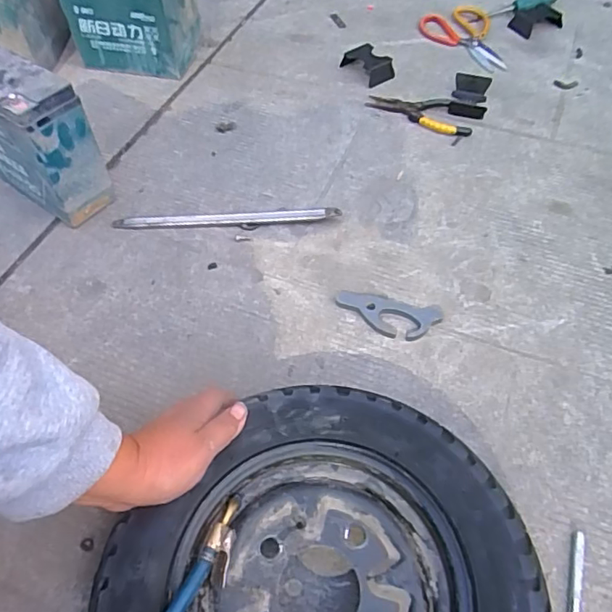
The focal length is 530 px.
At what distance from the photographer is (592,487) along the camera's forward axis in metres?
0.493

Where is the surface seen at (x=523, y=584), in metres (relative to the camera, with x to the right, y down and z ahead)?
(0.154, 0.197, 0.378)

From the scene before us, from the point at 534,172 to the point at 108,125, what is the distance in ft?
2.087

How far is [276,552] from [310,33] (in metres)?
0.887

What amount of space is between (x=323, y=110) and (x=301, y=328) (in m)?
0.413

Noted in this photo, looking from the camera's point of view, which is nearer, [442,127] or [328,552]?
[328,552]

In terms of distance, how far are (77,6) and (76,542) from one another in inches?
30.13

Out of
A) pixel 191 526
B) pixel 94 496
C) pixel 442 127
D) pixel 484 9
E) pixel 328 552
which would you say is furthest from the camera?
pixel 484 9

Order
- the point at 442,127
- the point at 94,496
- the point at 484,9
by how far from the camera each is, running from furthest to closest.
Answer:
the point at 484,9, the point at 442,127, the point at 94,496

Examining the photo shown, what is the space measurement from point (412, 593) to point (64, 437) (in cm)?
27.5

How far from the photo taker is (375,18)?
40.04 inches

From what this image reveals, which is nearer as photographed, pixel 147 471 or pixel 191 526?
pixel 147 471

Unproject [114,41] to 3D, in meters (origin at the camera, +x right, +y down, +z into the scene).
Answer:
(-0.309, -0.426, 0.859)

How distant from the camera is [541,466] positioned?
506mm

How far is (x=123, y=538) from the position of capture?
40.2 cm

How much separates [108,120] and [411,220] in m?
0.494

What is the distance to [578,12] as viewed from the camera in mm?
1022

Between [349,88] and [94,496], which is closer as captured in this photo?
[94,496]

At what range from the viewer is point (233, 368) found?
1.875ft

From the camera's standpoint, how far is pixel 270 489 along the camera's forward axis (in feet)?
1.475

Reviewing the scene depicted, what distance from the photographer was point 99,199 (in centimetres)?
69.9

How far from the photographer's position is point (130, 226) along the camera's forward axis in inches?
27.23

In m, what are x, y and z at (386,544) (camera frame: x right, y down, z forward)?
(0.064, 0.190, 0.425)
